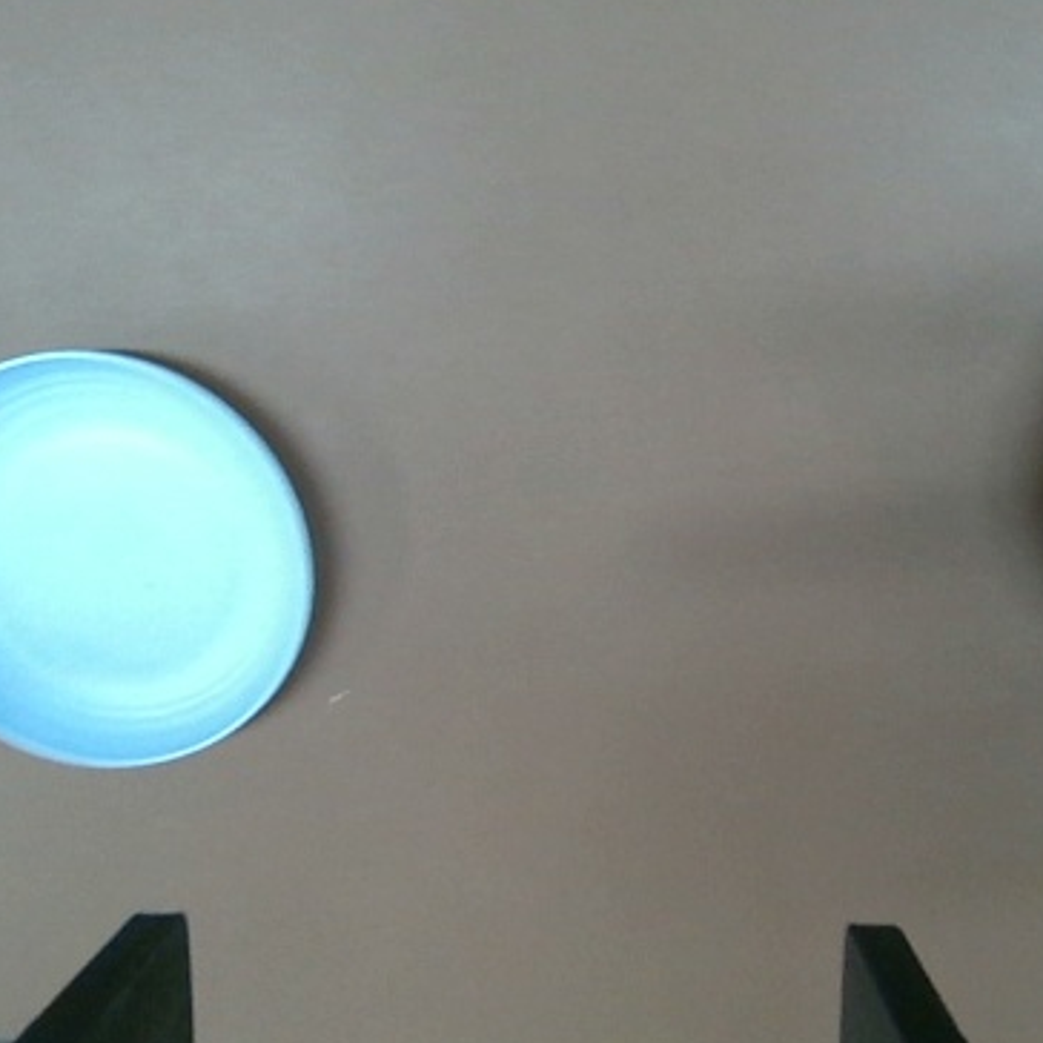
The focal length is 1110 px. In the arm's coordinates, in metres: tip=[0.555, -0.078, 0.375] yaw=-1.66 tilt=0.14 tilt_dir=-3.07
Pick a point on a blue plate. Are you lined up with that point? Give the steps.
Blue plate: at (93, 542)
Where the gripper would land: (547, 517)
Offset right in the picture: about -0.215 m
Offset up in the picture: about -0.006 m
Picture right, in the arm's axes = (cos(yaw), sin(yaw)) = (cos(-1.66), sin(-1.66)) = (-0.089, -0.996)
Picture up, in the arm's axes = (-sin(yaw), cos(yaw)) = (0.996, -0.089)
Move = offset right * picture right + offset up * picture up = -0.215 * (-0.089, -0.996) + (-0.006) * (0.996, -0.089) = (0.013, 0.215) m
Target = tip + move = (0.555, -0.078) + (0.013, 0.215) = (0.568, 0.137) m
Length of the move = sqrt(0.013^2 + 0.215^2) = 0.215 m
Lined up (within 0.02 m)? 0.215 >= 0.02, so no
